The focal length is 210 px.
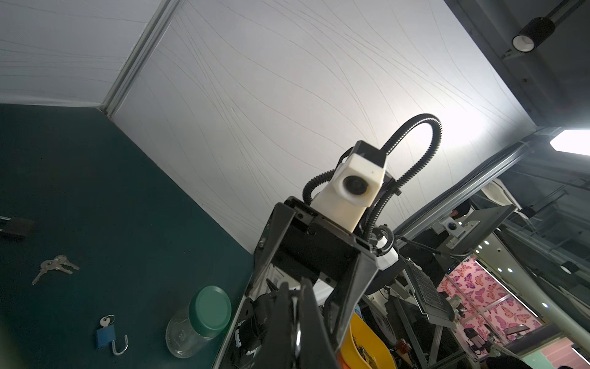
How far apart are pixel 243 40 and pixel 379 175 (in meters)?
0.655

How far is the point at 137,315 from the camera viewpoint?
15.75 inches

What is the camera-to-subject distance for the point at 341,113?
2.157 feet

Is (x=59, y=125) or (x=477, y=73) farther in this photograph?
(x=477, y=73)

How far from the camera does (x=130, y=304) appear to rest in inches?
15.88

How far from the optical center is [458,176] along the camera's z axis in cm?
66.7

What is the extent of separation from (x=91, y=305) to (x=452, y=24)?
40.22 inches

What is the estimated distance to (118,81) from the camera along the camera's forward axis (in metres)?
0.690

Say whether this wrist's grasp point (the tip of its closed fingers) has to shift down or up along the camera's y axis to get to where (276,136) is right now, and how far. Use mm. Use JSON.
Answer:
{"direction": "up", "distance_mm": 176}

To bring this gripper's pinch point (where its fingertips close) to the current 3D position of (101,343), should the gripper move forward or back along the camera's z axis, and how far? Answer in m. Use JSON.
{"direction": "forward", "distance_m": 0.241}

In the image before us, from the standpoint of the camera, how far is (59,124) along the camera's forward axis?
21.30 inches

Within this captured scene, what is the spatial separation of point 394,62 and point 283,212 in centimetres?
62.2

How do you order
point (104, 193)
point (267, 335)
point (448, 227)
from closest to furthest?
point (267, 335), point (104, 193), point (448, 227)

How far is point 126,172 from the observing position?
596mm

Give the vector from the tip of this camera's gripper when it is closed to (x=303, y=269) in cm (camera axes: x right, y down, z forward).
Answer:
(1.3, 3.8, 11.9)

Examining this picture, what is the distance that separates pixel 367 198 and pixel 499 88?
724 mm

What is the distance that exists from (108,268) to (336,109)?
0.675 metres

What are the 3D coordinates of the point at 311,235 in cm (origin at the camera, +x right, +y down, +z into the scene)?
(2.0, 5.5, 20.7)

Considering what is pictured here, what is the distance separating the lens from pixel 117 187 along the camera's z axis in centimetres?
54.7

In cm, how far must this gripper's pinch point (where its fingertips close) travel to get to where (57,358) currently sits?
44.2

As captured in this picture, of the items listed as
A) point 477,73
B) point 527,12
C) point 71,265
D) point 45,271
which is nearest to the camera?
point 45,271

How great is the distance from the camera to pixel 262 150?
0.714 metres

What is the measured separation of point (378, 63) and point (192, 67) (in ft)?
1.914

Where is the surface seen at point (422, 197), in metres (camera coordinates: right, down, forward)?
(0.443, 0.066, 0.696)

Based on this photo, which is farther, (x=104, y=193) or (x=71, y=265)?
(x=104, y=193)

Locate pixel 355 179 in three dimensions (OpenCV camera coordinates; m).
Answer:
(0.055, 0.002, 0.179)
